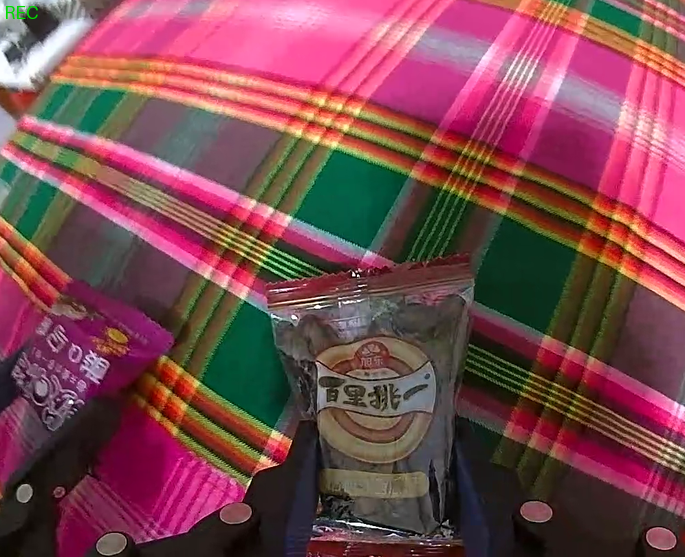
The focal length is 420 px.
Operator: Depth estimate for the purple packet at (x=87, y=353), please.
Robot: 5.3 in
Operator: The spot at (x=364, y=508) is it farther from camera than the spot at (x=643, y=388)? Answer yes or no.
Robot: No
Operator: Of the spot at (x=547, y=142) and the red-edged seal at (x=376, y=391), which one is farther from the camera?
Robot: The spot at (x=547, y=142)
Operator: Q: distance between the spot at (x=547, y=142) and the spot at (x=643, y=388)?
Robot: 4.4 in
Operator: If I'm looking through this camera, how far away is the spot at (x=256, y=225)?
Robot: 7.0 in
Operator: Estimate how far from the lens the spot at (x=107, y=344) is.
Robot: 5.5 in
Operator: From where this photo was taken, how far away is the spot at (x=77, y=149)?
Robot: 8.9 in
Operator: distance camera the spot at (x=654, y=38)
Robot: 7.3 in
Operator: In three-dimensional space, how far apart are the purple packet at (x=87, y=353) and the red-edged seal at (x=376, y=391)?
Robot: 4.3 in
